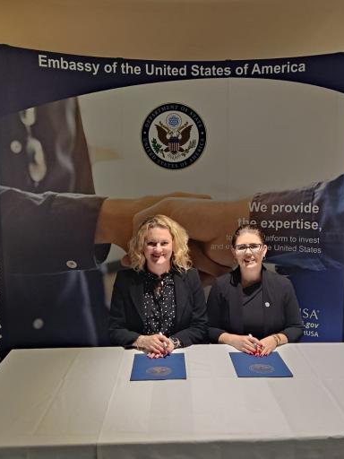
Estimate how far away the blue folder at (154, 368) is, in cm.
198.9
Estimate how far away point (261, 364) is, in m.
2.021
